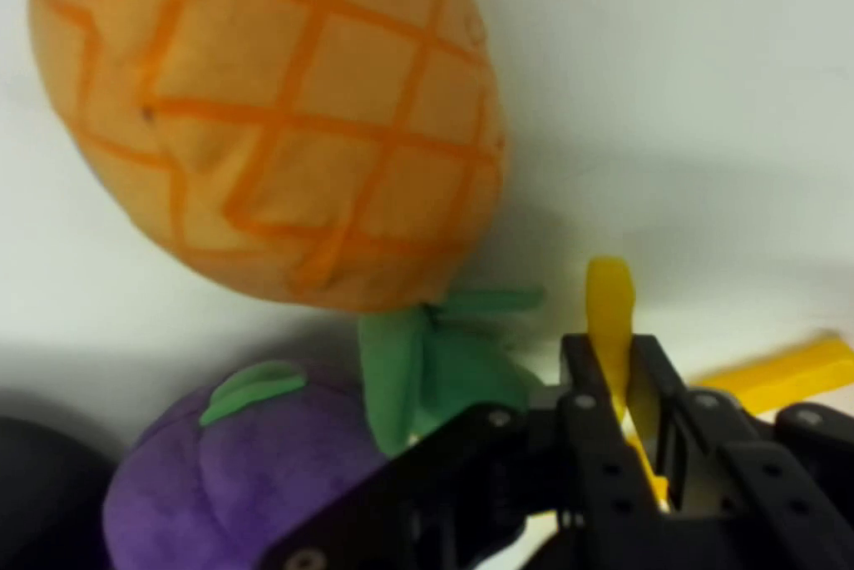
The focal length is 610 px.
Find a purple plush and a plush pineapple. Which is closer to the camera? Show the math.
Purple plush: at (240, 483), depth ≈ 15.5 cm
Plush pineapple: at (289, 141), depth ≈ 10.1 cm
Compare the depths: 10.1 < 15.5
Closer to the camera: plush pineapple
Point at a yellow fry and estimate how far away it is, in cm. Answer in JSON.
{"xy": [609, 295], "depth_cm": 16.8}
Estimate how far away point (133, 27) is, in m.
0.090
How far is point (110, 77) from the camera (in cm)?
9.3
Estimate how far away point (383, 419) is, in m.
0.143
